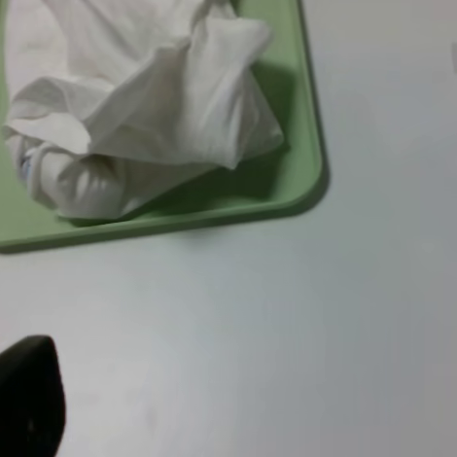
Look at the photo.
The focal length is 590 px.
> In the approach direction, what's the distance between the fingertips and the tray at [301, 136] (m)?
0.314
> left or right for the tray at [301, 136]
right
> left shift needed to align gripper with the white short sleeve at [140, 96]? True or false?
True.
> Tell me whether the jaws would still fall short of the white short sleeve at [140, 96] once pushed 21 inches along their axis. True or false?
False.
